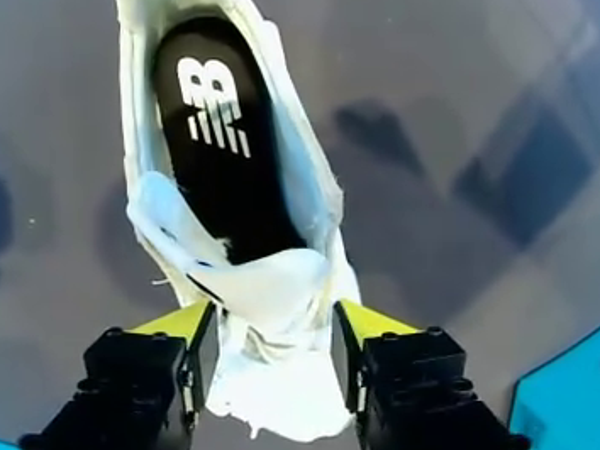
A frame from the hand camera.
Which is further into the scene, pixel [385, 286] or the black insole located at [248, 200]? pixel [385, 286]
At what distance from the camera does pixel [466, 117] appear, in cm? 23.6 cm
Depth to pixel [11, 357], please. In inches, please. 9.1 in
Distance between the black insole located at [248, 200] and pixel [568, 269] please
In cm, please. 30.3 cm
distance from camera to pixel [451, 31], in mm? 224 mm
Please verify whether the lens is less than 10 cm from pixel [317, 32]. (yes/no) no
